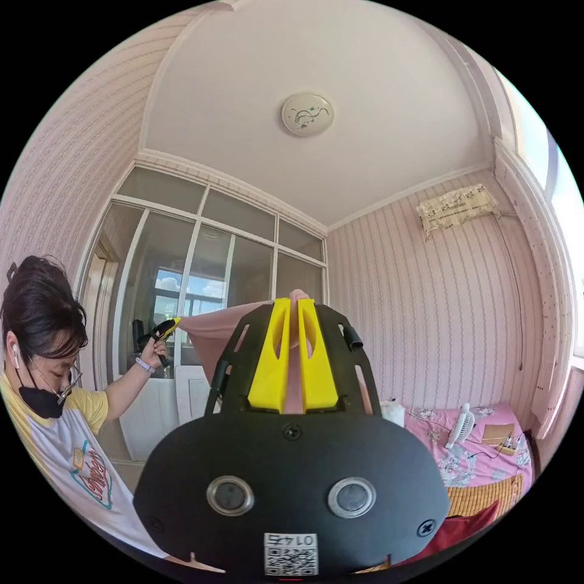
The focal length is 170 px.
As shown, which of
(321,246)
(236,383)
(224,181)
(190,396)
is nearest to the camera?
(236,383)

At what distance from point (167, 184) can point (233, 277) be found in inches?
53.46

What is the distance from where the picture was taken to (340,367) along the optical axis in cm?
6.9

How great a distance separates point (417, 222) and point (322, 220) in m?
1.410

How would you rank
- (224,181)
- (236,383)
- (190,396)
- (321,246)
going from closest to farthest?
(236,383) → (190,396) → (224,181) → (321,246)

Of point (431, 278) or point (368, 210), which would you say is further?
point (368, 210)

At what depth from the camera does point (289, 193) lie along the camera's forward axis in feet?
6.588

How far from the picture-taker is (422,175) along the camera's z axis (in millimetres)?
1355

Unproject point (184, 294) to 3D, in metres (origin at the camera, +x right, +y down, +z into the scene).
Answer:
(-1.027, -0.030, 1.424)

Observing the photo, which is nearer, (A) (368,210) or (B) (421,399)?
(B) (421,399)

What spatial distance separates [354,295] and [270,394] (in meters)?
2.256

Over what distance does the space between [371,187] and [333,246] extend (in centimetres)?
105.0

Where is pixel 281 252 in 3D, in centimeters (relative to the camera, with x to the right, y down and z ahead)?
(-14.7, -57.7, 216.6)

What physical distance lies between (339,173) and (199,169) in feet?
5.323

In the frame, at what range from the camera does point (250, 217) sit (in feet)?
6.427

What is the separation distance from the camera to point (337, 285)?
240.5 centimetres

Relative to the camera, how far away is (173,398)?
113.9 cm

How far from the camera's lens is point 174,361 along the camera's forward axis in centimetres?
122.2

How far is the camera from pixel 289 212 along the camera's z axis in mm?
2255

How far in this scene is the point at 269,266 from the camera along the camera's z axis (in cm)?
202.8

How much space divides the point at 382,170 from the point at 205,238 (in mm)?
2112

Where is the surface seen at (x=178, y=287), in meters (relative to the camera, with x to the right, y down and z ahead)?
(-1.083, -0.093, 1.400)

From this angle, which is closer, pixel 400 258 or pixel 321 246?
pixel 400 258
